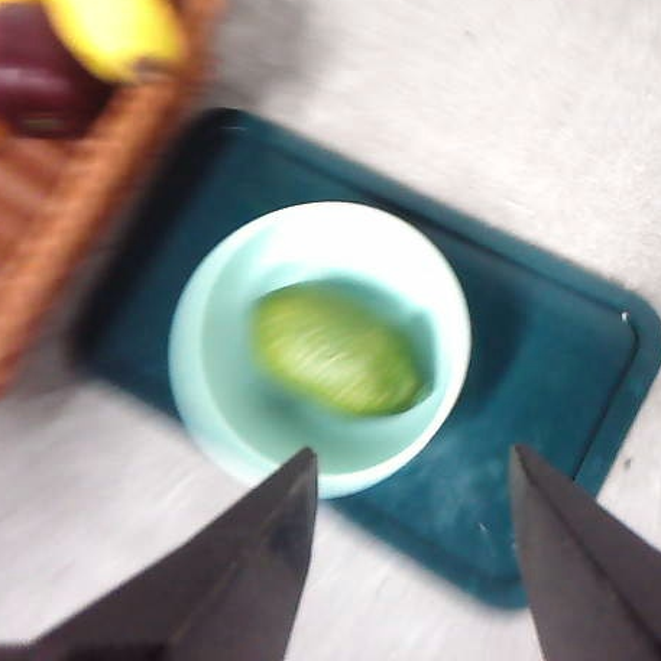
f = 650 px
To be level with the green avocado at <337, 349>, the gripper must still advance 14.4 centimeters.
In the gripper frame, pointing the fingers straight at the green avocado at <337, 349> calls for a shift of 3.1 centimeters left and 4.1 centimeters down.
